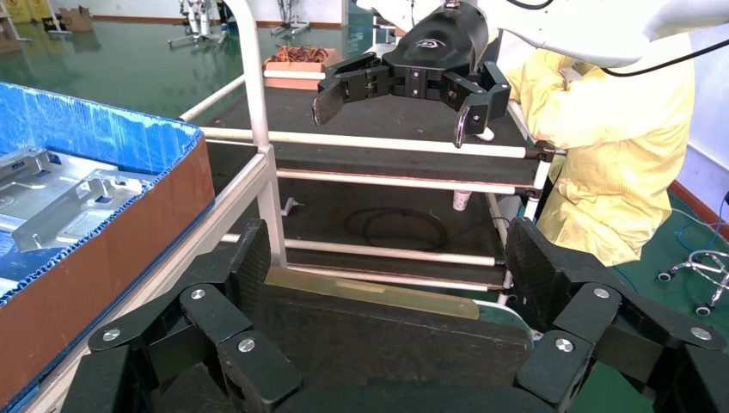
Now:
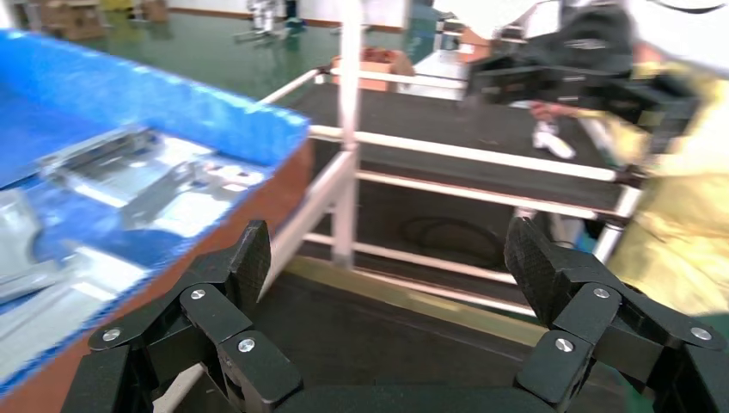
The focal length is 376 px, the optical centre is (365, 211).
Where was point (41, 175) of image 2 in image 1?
out of view
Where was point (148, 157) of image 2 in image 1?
[50, 177]
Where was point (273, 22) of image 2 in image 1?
[209, 26]
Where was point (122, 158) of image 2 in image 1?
[21, 182]
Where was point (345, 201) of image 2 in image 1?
[269, 201]
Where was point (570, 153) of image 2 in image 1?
[491, 135]
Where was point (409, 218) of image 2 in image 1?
[354, 212]
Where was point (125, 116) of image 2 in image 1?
[21, 139]
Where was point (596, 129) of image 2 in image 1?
[516, 111]
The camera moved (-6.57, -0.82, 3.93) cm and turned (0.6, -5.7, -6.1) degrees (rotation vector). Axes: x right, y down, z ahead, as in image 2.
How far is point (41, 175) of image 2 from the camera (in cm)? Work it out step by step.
Match in image 1: out of view, so can't triangulate
Depth ≈ 36.3 cm
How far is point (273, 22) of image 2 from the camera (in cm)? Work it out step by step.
Match in image 1: (209, 26)
Lens distortion: small
Corrected for the turn = (209, 26) rotated by (-0.6, 5.7, 6.1) degrees = (271, 24)
Parallax in x = 271 - 273 = -2 px, too small to triangulate
Depth ≈ 608.7 cm
